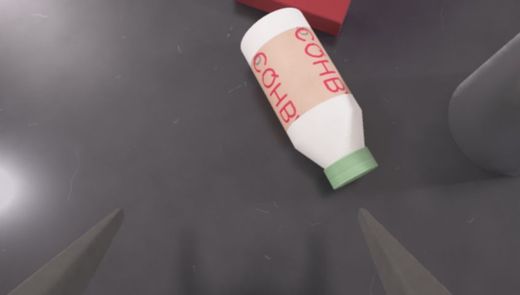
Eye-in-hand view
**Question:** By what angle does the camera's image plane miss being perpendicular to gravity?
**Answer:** 15°

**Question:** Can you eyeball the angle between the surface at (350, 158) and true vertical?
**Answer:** 83°

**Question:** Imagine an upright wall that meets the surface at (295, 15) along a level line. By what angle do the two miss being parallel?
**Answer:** 54°

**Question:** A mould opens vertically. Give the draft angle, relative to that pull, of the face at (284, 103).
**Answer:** 34°

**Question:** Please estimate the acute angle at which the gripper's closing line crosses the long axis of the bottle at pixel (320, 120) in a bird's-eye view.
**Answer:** 63°

